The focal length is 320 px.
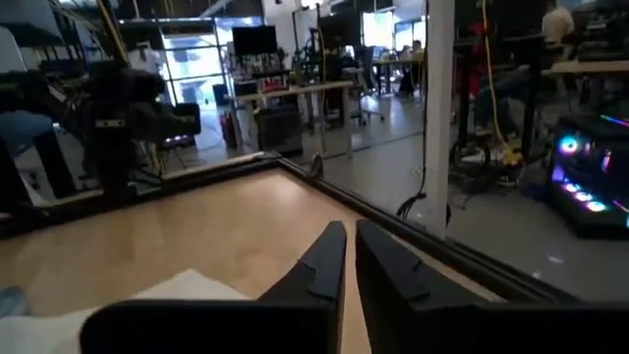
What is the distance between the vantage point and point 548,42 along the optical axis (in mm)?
2114

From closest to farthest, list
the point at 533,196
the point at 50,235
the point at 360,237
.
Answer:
the point at 360,237 < the point at 50,235 < the point at 533,196

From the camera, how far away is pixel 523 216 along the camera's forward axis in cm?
195.0

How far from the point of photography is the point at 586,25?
203.5 centimetres

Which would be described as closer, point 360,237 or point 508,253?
point 360,237

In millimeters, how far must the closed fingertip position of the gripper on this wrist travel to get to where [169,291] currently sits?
366

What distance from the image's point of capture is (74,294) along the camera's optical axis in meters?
0.408

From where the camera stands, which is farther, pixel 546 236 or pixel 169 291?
pixel 546 236

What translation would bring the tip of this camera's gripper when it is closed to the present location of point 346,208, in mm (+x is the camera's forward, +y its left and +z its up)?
(465, -40, -40)

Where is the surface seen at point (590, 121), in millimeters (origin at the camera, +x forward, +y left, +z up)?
(1812, -1576, 320)

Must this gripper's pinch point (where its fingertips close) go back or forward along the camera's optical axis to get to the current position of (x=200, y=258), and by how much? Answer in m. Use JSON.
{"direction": "forward", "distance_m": 0.357}

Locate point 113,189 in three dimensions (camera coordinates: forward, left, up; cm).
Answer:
(65.9, 43.1, -2.6)

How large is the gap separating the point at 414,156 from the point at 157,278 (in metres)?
2.920

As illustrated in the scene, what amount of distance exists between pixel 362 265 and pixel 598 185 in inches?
89.49

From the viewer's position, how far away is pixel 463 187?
2.389 m

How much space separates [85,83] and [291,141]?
310.4 centimetres

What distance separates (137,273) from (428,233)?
0.412m

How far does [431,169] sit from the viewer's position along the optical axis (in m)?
0.561

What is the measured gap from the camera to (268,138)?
136.89 inches

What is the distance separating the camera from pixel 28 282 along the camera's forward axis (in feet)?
1.447

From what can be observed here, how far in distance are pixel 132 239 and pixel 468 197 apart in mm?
2202

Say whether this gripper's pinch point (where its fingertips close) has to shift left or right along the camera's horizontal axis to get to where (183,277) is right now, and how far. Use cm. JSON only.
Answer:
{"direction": "left", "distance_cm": 18.9}

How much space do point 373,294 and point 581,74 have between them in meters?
2.447

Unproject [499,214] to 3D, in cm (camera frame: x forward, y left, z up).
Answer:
(198.5, -114.6, -24.1)

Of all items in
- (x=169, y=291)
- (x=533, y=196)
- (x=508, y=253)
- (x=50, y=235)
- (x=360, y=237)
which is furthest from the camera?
(x=533, y=196)

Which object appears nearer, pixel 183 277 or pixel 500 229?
pixel 183 277

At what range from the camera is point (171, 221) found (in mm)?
585
